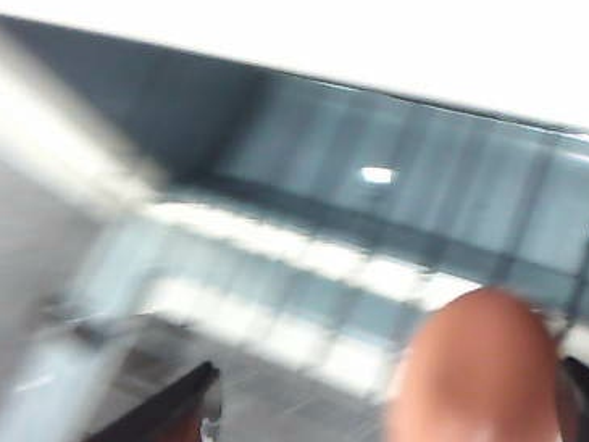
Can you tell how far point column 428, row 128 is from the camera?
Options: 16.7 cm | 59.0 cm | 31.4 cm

31.4 cm

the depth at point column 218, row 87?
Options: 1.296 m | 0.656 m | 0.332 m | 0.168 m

0.332 m

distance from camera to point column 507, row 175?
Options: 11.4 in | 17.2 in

11.4 in

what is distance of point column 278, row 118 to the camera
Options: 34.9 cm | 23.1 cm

34.9 cm

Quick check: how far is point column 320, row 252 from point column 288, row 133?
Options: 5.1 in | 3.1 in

3.1 in

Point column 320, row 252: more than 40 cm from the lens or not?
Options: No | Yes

No

